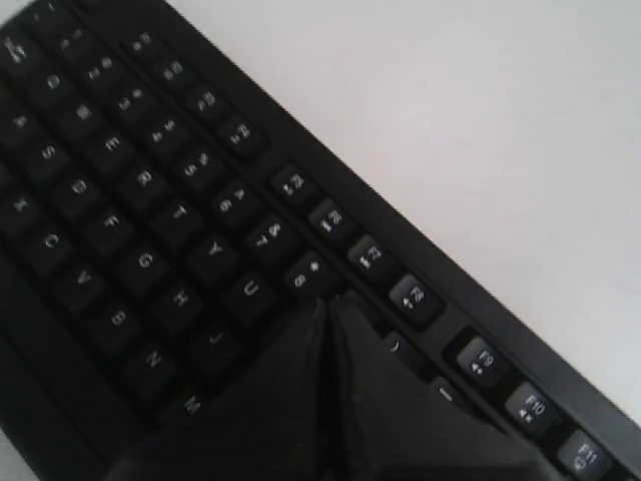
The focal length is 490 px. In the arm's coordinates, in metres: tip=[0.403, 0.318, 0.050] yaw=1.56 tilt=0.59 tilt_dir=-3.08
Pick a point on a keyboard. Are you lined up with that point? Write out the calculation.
Keyboard: pixel (174, 212)
Spot straight below the gripper: (327, 354)
Error right in the picture ≈ -0.054 m
Error up in the picture ≈ 0.046 m
Picture right, in the arm's axes = (cos(yaw), sin(yaw)) = (cos(1.56), sin(1.56)) = (0.011, 1.000)
Picture up, in the arm's axes = (-sin(yaw), cos(yaw)) = (-1.000, 0.011)
Move = error right · picture right + error up · picture up = -0.054 · (0.011, 1.000) + 0.046 · (-1.000, 0.011) = (-0.047, -0.053) m
Target = tip + move = (0.403, 0.318) + (-0.047, -0.053) = (0.356, 0.265) m
Length of the move = √((-0.047)² + (-0.053)²) = 0.071 m
Lined up (within 0.02 m)? 0.071 ≥ 0.02, so no
